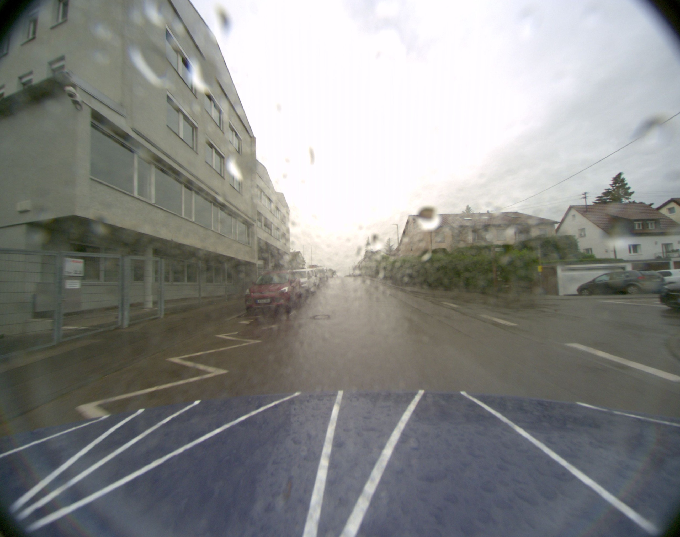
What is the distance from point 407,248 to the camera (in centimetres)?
3697

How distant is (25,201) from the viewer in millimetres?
7390

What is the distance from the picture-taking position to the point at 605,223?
30043mm

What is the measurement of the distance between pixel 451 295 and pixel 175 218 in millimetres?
15196

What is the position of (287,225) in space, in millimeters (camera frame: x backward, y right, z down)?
(-45187, -10173, -8547)

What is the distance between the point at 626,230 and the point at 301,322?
41980mm

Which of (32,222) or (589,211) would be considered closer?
(32,222)

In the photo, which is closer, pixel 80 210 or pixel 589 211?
pixel 80 210

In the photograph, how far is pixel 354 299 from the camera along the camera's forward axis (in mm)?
13430

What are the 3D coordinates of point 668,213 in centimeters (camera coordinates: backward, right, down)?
(-3347, 4580, -806)

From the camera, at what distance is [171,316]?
9283 mm

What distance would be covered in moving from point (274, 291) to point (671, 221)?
178 ft

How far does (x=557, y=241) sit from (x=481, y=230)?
29.6 ft

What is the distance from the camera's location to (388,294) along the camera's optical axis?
15.9m

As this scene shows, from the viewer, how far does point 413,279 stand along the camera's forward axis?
20932 millimetres

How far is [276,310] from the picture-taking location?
354 inches

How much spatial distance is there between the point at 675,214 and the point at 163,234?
58.2m

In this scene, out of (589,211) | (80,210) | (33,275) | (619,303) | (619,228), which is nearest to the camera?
(80,210)

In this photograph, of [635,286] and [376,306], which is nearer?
[376,306]

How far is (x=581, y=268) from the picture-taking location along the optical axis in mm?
17354

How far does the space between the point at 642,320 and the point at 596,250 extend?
33348 mm

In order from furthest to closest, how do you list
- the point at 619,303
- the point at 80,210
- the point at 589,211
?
the point at 589,211 > the point at 619,303 > the point at 80,210

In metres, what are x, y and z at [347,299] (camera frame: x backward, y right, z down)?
(-13.50, 0.34, 1.59)
